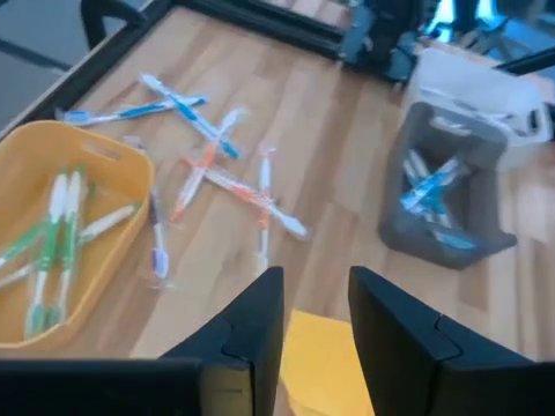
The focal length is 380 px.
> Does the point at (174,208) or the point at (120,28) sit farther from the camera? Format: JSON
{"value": "point at (120,28)"}
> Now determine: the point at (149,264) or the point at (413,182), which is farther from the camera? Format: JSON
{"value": "point at (413,182)"}
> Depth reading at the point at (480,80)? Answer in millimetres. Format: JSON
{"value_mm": 578}
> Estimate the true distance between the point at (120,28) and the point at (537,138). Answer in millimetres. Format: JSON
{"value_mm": 637}
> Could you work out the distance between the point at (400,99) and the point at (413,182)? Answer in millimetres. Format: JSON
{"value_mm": 188}
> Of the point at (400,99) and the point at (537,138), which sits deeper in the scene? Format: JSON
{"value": "point at (400,99)"}
